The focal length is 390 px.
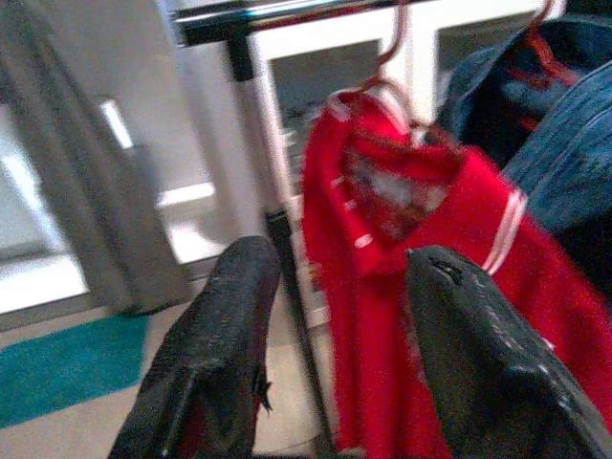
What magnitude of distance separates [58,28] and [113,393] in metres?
0.889

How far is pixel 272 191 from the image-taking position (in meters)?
0.349

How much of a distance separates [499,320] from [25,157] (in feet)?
3.621

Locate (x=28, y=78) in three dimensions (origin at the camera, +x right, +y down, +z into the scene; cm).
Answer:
(-61.8, -33.4, 83.6)

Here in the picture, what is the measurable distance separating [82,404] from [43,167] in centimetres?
60.0

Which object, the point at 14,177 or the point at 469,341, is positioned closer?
the point at 469,341

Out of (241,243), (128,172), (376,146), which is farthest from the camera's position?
(128,172)

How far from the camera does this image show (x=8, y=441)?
0.927m

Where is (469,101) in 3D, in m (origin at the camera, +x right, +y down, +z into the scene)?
(0.157, -0.128, 0.380)

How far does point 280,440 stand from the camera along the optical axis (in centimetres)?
86.7

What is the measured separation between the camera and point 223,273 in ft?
0.258

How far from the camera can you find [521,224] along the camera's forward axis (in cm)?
25.8

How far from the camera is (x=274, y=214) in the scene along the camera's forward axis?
0.358 m

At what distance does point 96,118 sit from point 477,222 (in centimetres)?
92.1

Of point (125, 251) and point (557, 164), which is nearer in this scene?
point (557, 164)

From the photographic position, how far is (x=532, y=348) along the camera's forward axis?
6.2 cm

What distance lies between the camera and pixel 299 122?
939 mm

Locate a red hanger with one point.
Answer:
(397,39)
